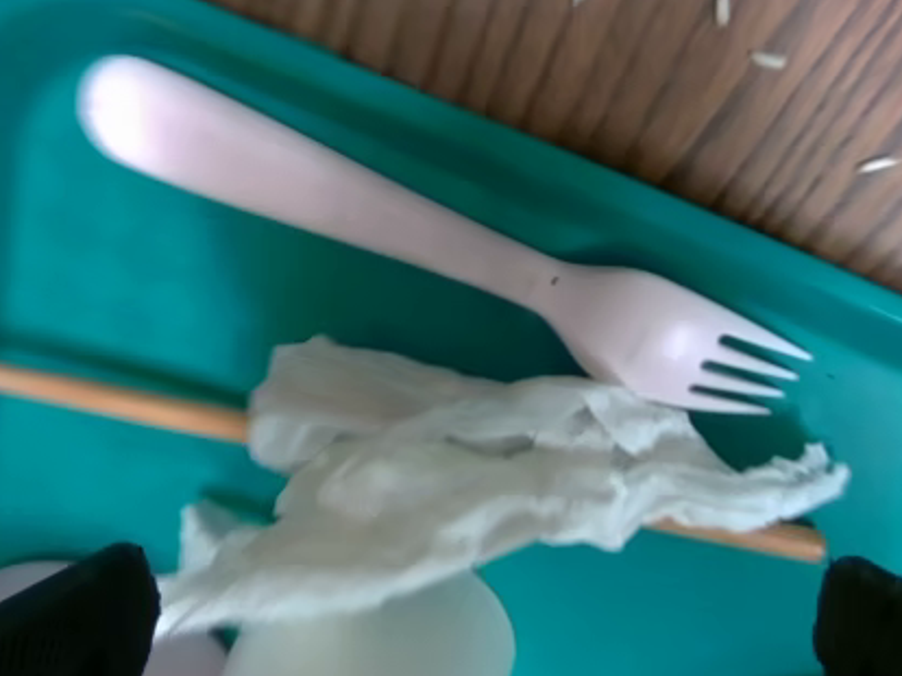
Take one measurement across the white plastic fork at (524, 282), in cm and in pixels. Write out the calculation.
Real span ≈ 15.8 cm
Edge pixels: (78, 95), (781, 391)
Span in the image = √((781 − 78)² + (391 − 95)²) = 763 px
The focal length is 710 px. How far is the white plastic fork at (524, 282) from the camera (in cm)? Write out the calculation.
Distance = focal length × real span ÷ span in the image = 710 × 15.8 ÷ 763 = 14.7 cm
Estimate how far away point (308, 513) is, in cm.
14.3
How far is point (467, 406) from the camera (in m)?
0.145
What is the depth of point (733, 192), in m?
0.143
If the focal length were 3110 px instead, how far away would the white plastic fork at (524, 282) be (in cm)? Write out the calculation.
Distance = focal length × real span ÷ span in the image = 3110 × 15.8 ÷ 763 = 64.4 cm
